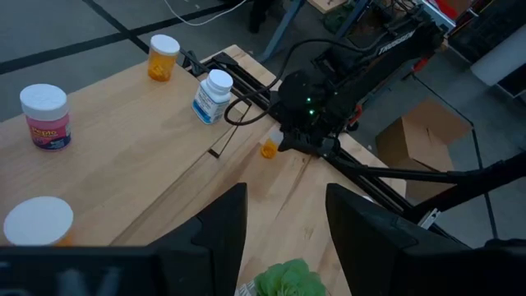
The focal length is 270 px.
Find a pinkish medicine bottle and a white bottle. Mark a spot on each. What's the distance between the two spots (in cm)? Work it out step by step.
Pinkish medicine bottle: at (43, 98), depth ~ 27.4 cm
White bottle: at (212, 95), depth ~ 41.4 cm
Difference across the image ~ 15.2 cm
Depth difference = 41.4 - 27.4 = 14.0 cm
Straight-line distance = sqrt(difference across the image**2 + depth difference**2) = sqrt(15.2**2 + 14.0**2) = 20.7 cm
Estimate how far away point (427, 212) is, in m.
0.727
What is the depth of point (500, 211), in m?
3.191
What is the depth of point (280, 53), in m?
2.657
